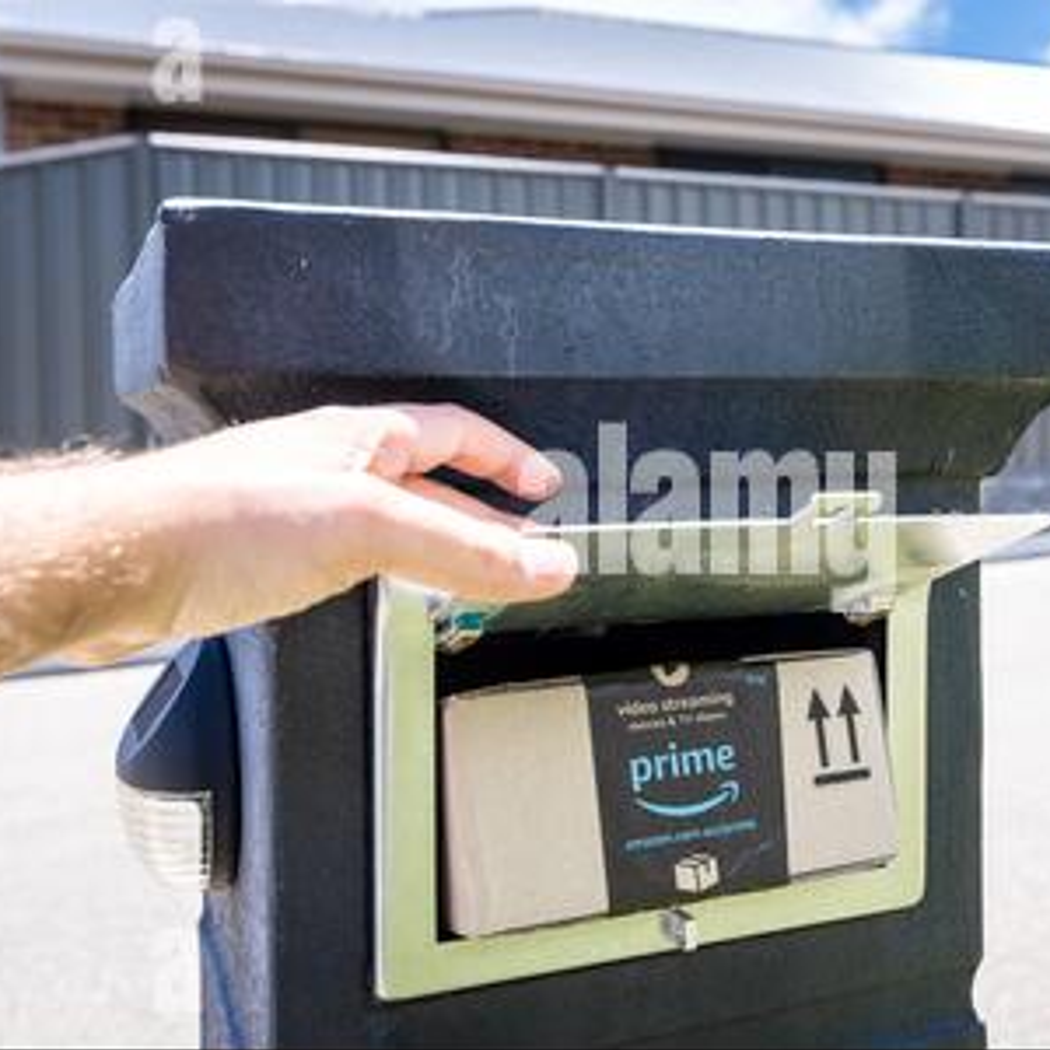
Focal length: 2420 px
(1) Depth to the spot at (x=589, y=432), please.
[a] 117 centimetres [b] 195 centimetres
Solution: a
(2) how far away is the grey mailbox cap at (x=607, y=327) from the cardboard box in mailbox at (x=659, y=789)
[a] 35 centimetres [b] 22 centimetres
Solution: b
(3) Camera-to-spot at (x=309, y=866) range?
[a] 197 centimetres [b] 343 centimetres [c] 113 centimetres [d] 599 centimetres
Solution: c
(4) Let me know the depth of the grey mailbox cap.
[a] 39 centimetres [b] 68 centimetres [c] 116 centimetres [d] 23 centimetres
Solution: c
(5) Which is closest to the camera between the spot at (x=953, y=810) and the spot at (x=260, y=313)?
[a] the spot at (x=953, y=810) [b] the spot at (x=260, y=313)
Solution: b
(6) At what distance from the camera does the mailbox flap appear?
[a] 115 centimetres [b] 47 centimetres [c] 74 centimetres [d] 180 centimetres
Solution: a
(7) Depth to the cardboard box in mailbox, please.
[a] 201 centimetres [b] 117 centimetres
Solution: b
